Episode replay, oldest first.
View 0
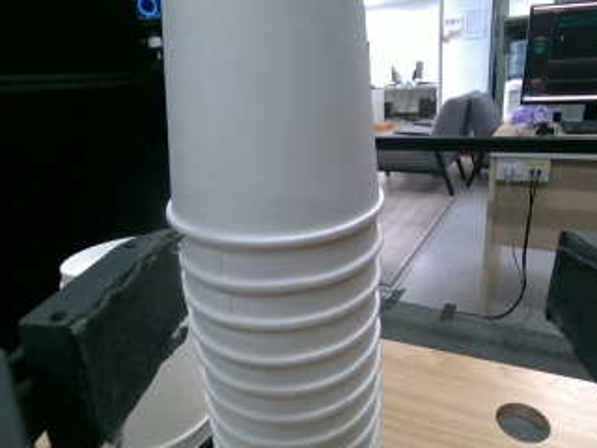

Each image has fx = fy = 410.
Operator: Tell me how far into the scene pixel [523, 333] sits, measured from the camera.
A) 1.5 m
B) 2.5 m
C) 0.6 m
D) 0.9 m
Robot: A
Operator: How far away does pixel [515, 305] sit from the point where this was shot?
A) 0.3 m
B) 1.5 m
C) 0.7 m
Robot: B
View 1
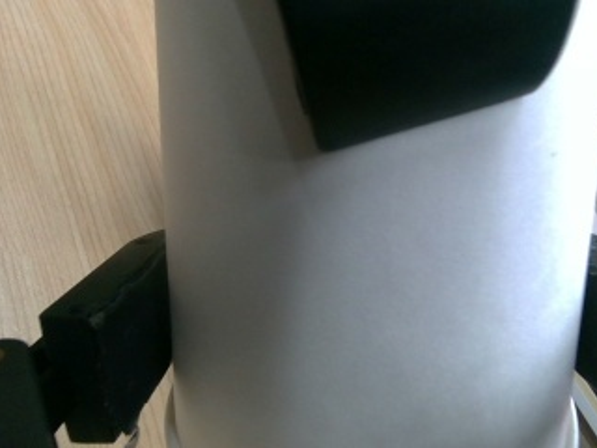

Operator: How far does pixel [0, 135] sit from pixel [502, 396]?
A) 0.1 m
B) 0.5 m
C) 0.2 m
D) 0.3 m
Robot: C
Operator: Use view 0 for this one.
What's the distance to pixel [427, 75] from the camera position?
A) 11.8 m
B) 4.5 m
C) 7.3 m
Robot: B
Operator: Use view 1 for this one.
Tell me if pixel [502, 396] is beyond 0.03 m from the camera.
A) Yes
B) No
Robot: A
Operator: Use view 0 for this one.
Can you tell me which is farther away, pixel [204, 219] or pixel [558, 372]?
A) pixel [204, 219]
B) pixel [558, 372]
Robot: B
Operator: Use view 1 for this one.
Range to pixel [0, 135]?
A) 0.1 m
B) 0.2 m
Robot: B
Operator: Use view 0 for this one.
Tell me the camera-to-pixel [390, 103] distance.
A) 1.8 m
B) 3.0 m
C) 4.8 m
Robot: C
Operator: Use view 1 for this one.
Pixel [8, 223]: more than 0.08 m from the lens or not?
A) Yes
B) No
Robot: A
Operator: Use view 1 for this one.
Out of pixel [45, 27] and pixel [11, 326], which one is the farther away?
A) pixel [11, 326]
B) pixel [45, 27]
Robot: B
